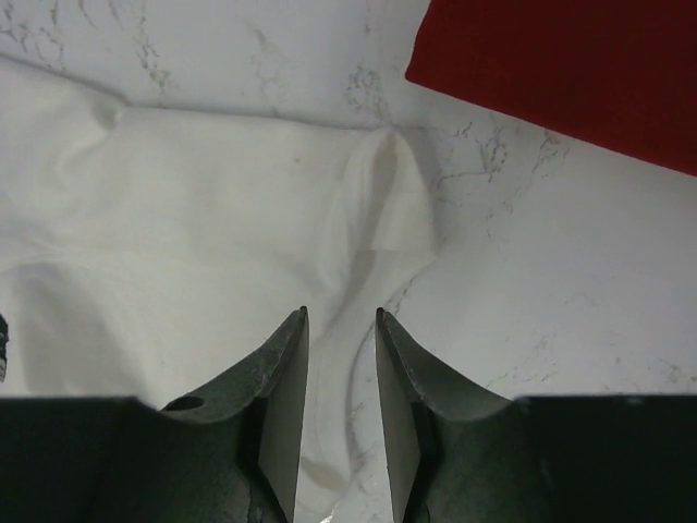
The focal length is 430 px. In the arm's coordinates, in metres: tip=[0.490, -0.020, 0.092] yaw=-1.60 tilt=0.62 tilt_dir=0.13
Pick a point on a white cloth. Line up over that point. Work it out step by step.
White cloth: at (166, 234)
Where the gripper would land: (359, 265)
Offset right in the picture ≈ -0.106 m
Offset up in the picture ≈ 0.015 m
Picture right, in the arm's axes = (cos(yaw), sin(yaw)) = (cos(-1.60), sin(-1.60)) = (-0.029, -1.000)
Picture up, in the arm's axes = (-sin(yaw), cos(yaw)) = (1.000, -0.029)
Move = offset right · picture right + offset up · picture up = -0.106 · (-0.029, -1.000) + 0.015 · (1.000, -0.029) = (0.018, 0.106) m
New position = tip + move = (0.490, -0.020) + (0.018, 0.106) = (0.508, 0.086) m
Length of the move = √(0.018² + 0.106²) = 0.108 m
Lined up already (within 0.02 m)? 0.108 ≥ 0.02, so no
